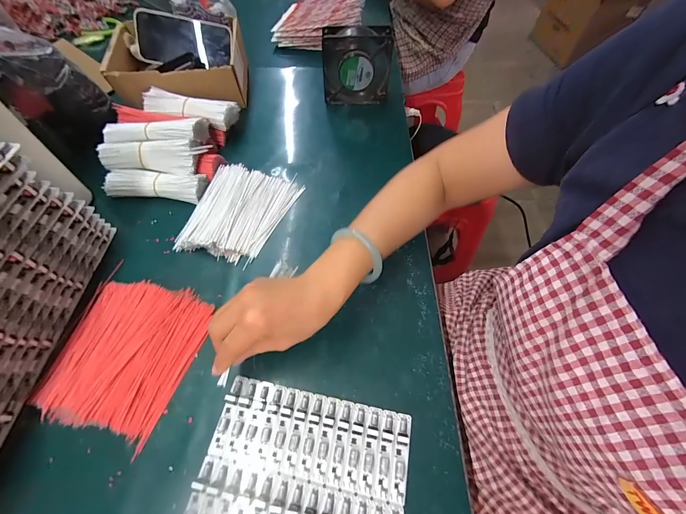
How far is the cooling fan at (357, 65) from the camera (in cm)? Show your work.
Edge pixels: (357, 25), (357, 104)
Physical span ≈ 14.5 cm
Span in the image = 104 - 25 = 79 px
Focal length ≈ 300 px
Distance = focal length × physical span / span in the image = 300 × 14.5 / 79 = 55.1 cm
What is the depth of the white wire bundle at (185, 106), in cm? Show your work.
Edge pixels: (142, 100), (238, 118)
Physical span ≈ 16.7 cm
Span in the image = √((238 - 142)² + (118 - 100)²) = 98 px
Distance = focal length × physical span / span in the image = 300 × 16.7 / 98 = 51.1 cm
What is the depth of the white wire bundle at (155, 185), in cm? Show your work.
Edge pixels: (104, 181), (205, 190)
Physical span ≈ 15.5 cm
Span in the image = √((205 - 104)² + (190 - 181)²) = 101 px
Distance = focal length × physical span / span in the image = 300 × 15.5 / 101 = 46.0 cm
